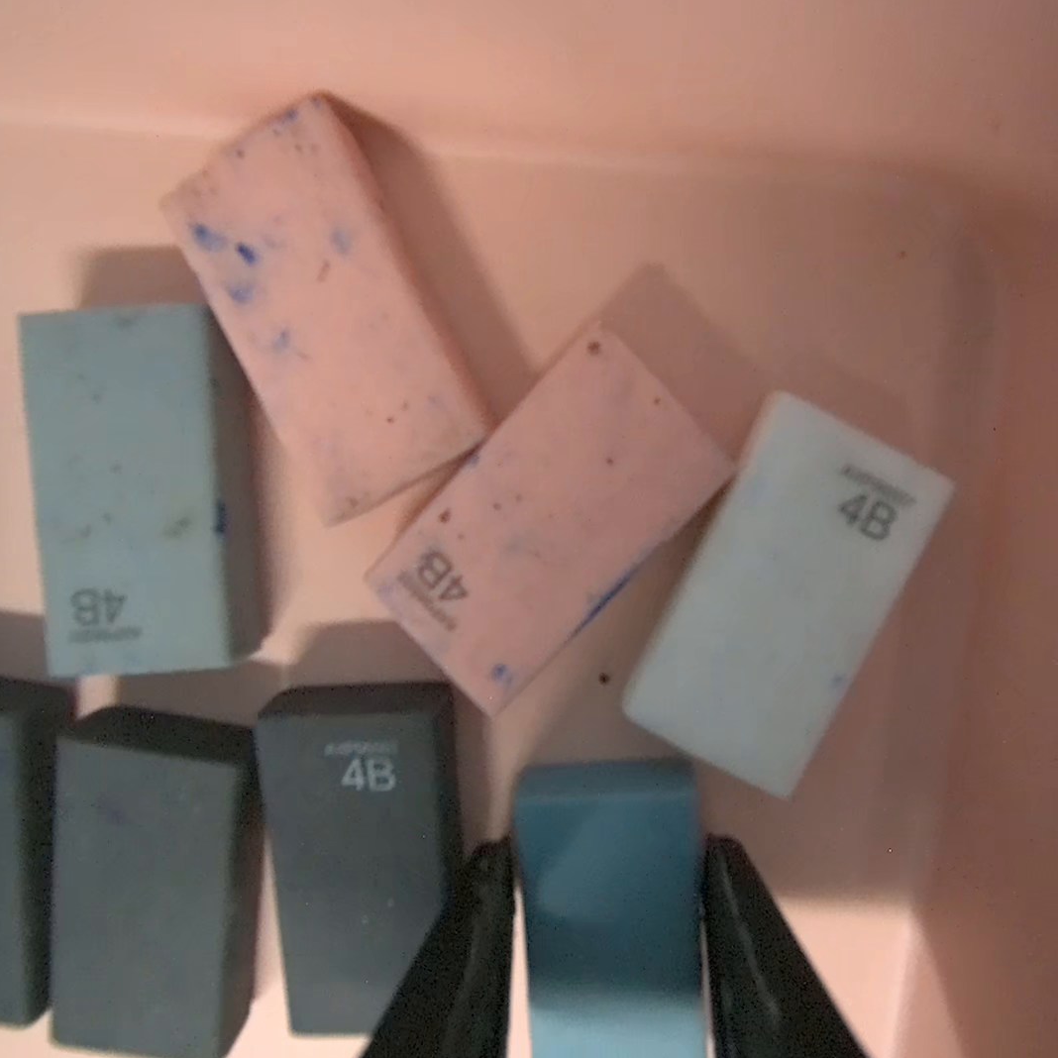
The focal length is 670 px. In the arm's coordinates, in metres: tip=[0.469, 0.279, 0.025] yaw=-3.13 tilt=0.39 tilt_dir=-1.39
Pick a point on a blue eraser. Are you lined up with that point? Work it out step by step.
Blue eraser: pixel (608, 943)
Where the gripper would land: (592, 866)
Gap right in the image ≈ 0.003 m
Gap up in the image ≈ -0.005 m
Image right, in the arm's axes = (cos(yaw), sin(yaw)) = (cos(-3.13), sin(-3.13)) = (-1.000, -0.012)
Image up, in the arm's axes = (-sin(yaw), cos(yaw)) = (0.012, -1.000)
Move = gap right × image right + gap up × image up = 0.003 × (-1.000, -0.012) + (-0.005) × (0.012, -1.000) = (-0.003, 0.005) m
New position = tip + move = (0.469, 0.279) + (-0.003, 0.005) = (0.466, 0.284) m
Distance to move = √((-0.003)² + 0.005²) = 0.006 m
Lined up (within 0.02 m)? 0.006 < 0.02, so yes
